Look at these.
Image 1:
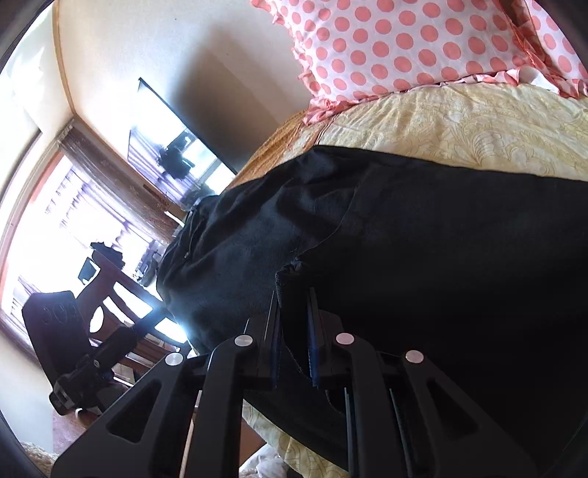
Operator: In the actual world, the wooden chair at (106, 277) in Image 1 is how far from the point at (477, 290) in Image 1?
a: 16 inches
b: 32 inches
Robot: b: 32 inches
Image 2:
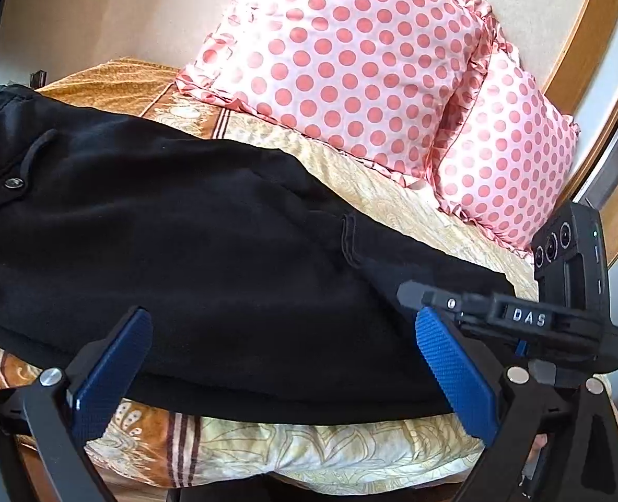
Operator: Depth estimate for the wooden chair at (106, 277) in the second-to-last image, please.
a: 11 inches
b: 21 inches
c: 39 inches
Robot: b: 21 inches
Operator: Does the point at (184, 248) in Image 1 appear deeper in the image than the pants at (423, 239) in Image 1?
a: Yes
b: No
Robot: a: Yes
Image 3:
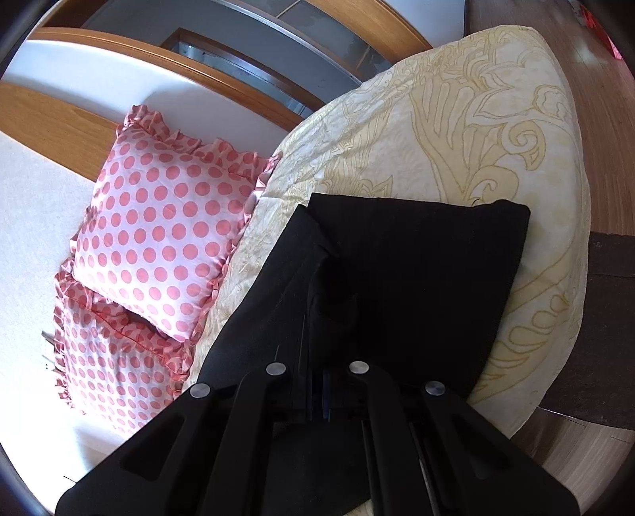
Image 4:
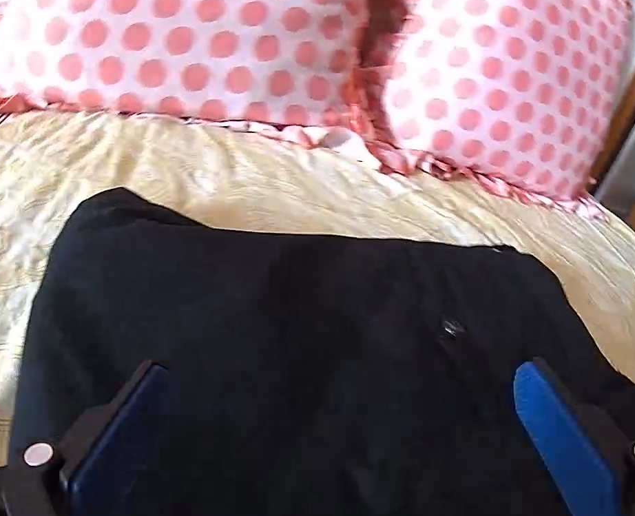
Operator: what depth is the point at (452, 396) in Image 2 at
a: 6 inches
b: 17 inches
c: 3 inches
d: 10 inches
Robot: c: 3 inches
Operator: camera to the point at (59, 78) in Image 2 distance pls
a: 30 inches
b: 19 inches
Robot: b: 19 inches
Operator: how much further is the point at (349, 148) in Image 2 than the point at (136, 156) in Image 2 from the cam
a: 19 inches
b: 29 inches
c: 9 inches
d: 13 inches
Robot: d: 13 inches
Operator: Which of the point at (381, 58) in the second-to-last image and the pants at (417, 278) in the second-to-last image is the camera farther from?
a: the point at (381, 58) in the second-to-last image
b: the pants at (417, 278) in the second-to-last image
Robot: a: the point at (381, 58) in the second-to-last image
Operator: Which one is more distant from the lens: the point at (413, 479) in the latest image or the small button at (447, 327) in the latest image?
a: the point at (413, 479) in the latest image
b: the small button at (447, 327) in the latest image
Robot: b: the small button at (447, 327) in the latest image
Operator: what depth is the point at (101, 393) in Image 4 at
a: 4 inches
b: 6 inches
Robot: b: 6 inches
